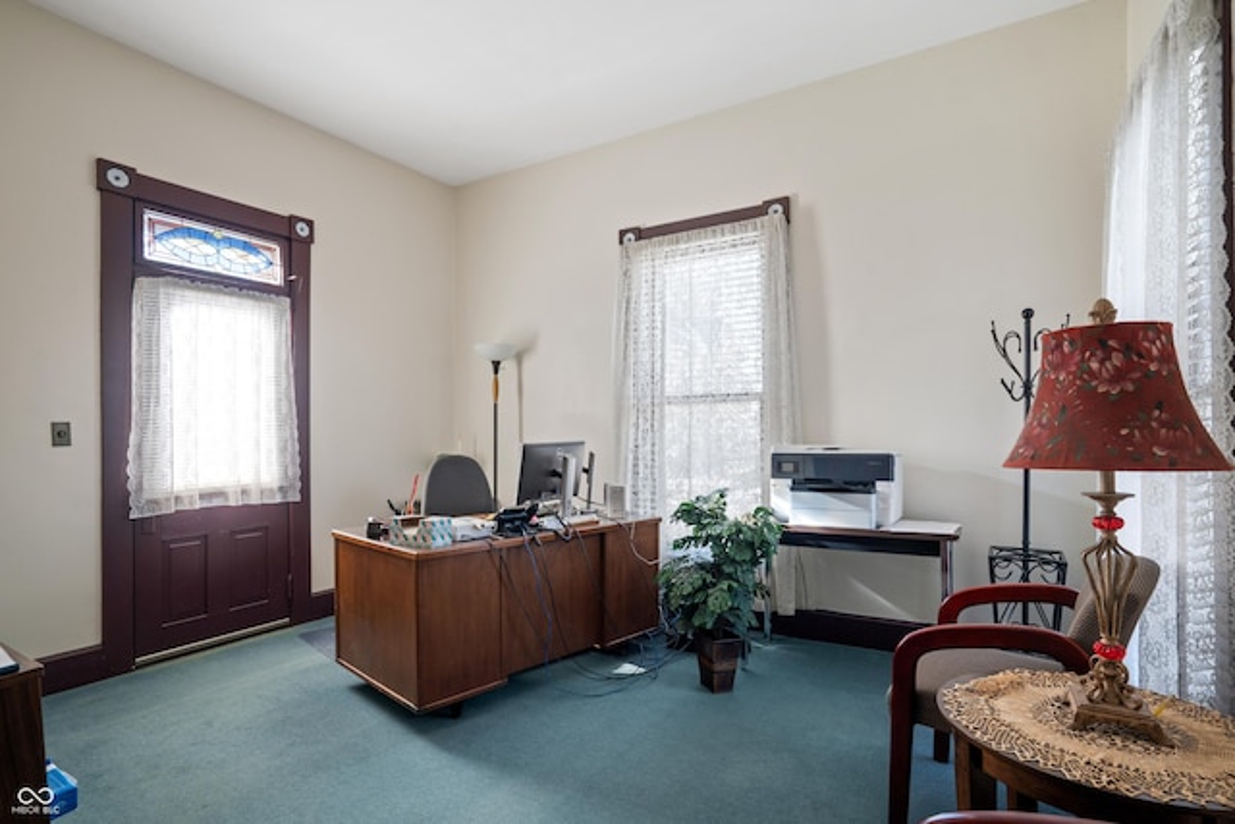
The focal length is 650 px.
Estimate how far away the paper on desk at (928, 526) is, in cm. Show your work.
Edges: (887, 526), (960, 531)
Actual size ~ 35.7 cm
Size in the image = sqrt((960 - 887)**2 + (531 - 526)**2) = 73 px
Distance = focal length * actual size / size in the image = 650 * 35.7 / 73 = 317.9 cm
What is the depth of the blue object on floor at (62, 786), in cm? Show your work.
Edges: (50, 759), (55, 819)
Actual size ~ 14.6 cm
Size in the image = sqrt((55 - 50)**2 + (819 - 759)**2) = 60 px
Distance = focal length * actual size / size in the image = 650 * 14.6 / 60 = 158.2 cm
